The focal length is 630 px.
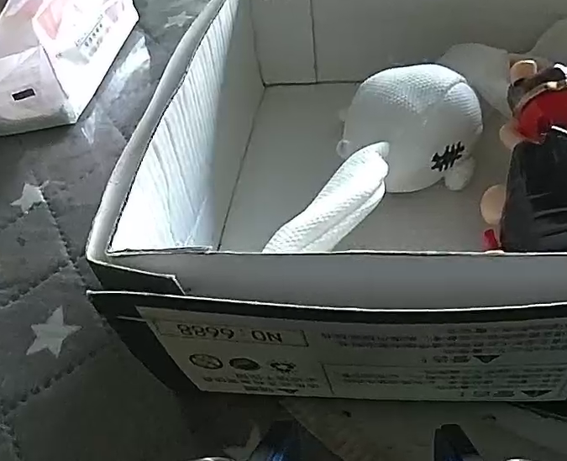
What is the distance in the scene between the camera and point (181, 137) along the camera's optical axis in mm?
220

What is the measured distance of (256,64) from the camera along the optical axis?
31.9cm

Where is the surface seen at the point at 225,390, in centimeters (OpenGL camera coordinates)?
(-2.0, -5.3, -20.3)

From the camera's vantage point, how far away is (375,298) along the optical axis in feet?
0.47

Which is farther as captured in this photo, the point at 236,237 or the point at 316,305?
the point at 236,237

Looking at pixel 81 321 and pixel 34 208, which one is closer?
pixel 81 321

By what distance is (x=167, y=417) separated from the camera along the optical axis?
0.21 metres

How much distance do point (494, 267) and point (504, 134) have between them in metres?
0.10

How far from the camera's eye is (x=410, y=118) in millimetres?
224

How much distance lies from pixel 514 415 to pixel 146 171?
141 mm

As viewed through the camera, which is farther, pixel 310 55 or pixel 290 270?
pixel 310 55

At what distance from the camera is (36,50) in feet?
1.05

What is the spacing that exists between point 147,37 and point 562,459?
0.38 metres

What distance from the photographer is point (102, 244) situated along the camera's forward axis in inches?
6.62

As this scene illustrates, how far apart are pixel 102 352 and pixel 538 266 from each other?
16.8 cm

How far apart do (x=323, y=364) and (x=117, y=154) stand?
0.20 metres

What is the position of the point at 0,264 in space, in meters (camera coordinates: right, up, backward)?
(-0.139, -0.014, -0.284)

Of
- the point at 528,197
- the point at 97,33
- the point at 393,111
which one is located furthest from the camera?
the point at 97,33

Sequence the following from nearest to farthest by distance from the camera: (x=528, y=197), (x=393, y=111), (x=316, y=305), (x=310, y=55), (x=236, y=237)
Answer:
(x=316, y=305) < (x=528, y=197) < (x=393, y=111) < (x=236, y=237) < (x=310, y=55)

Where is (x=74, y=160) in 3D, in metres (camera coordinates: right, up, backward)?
(-0.116, 0.039, -0.330)

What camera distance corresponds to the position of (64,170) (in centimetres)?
32.5

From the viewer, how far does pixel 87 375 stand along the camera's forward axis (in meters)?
0.23

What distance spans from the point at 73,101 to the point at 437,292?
0.28 m
